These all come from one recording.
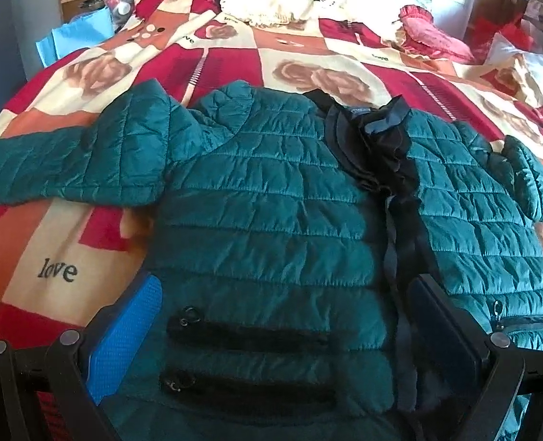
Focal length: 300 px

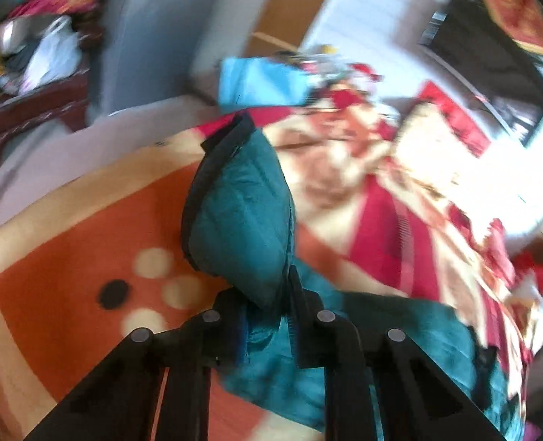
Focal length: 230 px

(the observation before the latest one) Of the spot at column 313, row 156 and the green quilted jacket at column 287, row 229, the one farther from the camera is the spot at column 313, row 156.
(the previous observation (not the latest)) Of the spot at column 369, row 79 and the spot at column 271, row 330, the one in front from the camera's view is the spot at column 271, row 330.
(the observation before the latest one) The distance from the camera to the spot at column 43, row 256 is 9.3in.
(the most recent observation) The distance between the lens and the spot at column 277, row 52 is 33.9in.
